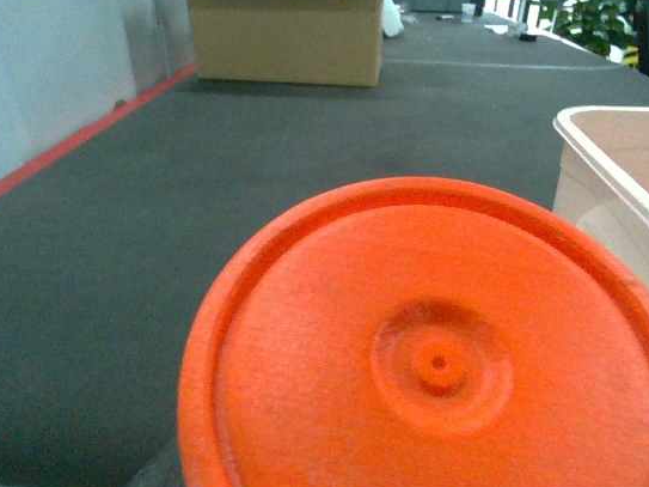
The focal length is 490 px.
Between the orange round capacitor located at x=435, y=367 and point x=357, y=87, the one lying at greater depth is point x=357, y=87.
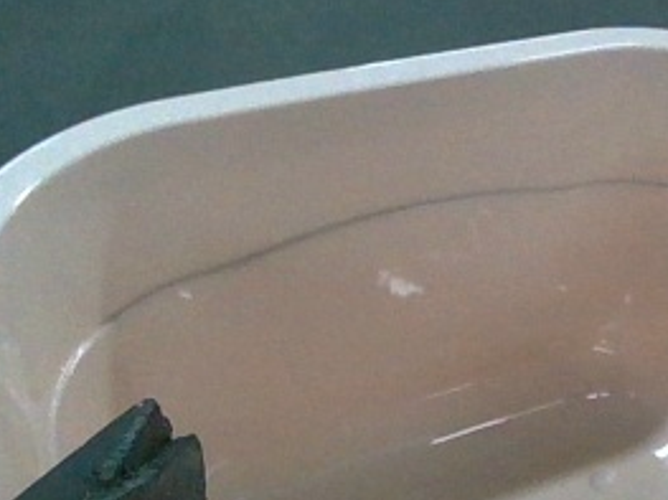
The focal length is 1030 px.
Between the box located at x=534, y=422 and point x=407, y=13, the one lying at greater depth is point x=407, y=13.
